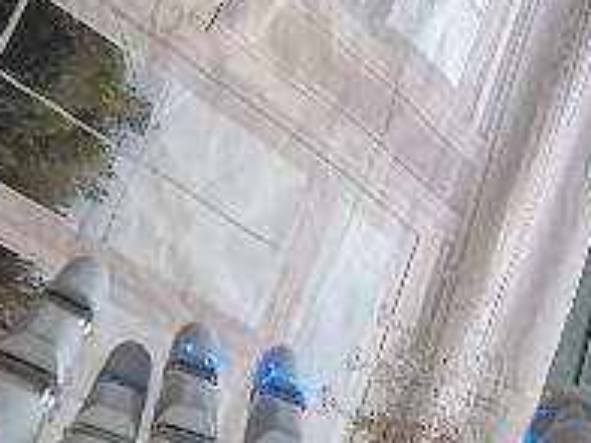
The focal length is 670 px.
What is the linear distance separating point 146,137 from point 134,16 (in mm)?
97

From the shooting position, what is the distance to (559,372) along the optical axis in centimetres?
167.9

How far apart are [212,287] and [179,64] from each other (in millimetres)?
185

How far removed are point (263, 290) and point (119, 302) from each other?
13.8 cm

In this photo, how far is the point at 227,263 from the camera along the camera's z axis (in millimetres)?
612

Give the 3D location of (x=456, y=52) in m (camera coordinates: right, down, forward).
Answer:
(0.176, -0.164, 0.800)

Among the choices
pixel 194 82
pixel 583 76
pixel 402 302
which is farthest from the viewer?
pixel 583 76

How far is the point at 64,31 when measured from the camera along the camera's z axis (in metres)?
0.581

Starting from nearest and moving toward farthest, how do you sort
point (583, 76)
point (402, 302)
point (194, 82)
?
point (194, 82)
point (402, 302)
point (583, 76)

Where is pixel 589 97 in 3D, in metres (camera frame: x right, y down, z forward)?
(0.362, -0.132, 0.897)

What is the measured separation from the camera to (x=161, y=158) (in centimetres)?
60.0

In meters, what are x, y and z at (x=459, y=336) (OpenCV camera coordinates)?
(0.177, 0.118, 0.729)

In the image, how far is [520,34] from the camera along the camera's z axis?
2.818 ft

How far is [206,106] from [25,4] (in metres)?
0.165

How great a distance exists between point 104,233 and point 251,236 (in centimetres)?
13.8

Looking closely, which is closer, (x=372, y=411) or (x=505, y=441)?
(x=372, y=411)

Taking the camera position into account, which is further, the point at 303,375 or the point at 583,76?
the point at 583,76

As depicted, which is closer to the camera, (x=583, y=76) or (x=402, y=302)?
(x=402, y=302)

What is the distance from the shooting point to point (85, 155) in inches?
22.36

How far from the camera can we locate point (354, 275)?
686 millimetres

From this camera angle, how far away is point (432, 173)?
762 mm

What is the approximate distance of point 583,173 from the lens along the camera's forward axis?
0.884 metres

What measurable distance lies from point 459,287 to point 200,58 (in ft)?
1.149
